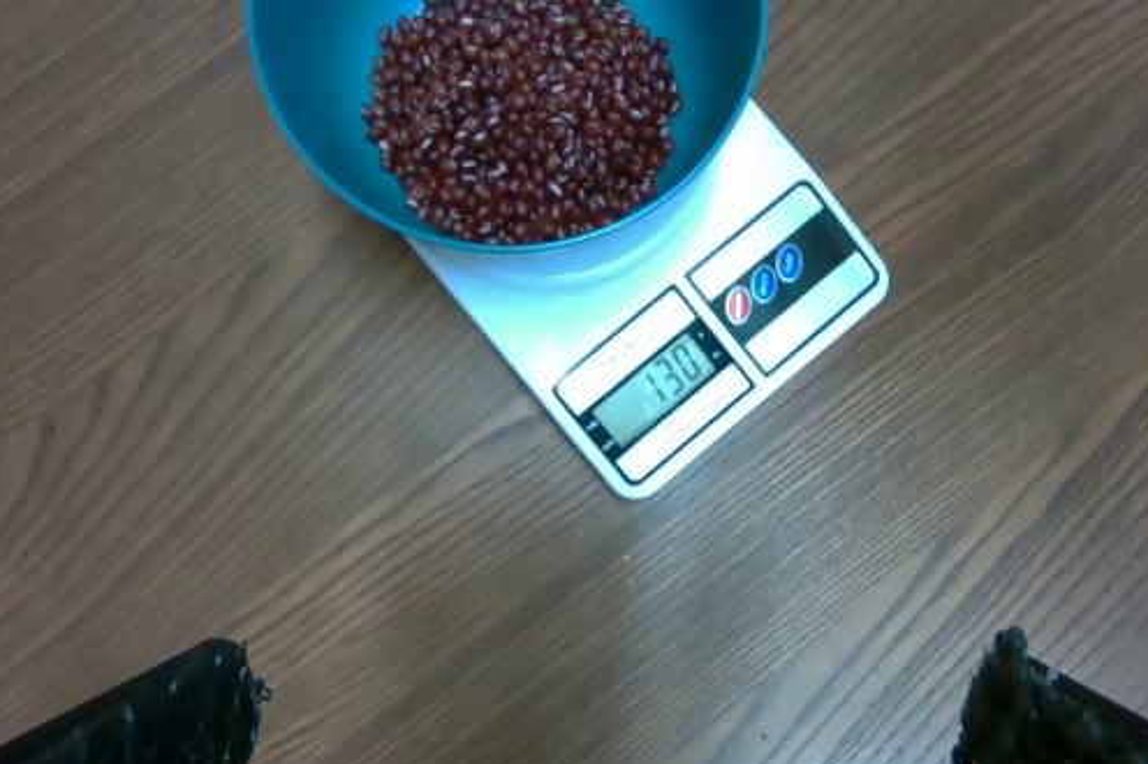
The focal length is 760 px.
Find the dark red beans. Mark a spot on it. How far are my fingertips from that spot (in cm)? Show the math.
Where the fingertips would meet: at (616, 685), depth ≈ 9.5 cm
Dark red beans: at (524, 112), depth ≈ 28.0 cm
Forward = object depth - fingertip depth = 28.0 - 9.5 = 18.5 cm
Right of the fingertips ≈ -3.6 cm
Down from the fingertips ≈ -14.8 cm
Distance = √(forward² + right² + down²) = √(18.5² + (-3.6)² + (-14.8)²) = 24.0 cm
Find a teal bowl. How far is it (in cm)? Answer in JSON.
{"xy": [320, 116], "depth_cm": 26.2}
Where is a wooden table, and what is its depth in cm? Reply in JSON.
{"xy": [1084, 348], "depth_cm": 34.1}
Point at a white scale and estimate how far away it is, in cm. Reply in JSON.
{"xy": [552, 313], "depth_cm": 31.0}
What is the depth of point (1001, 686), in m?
0.091
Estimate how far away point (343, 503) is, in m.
0.325
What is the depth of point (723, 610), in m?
0.327
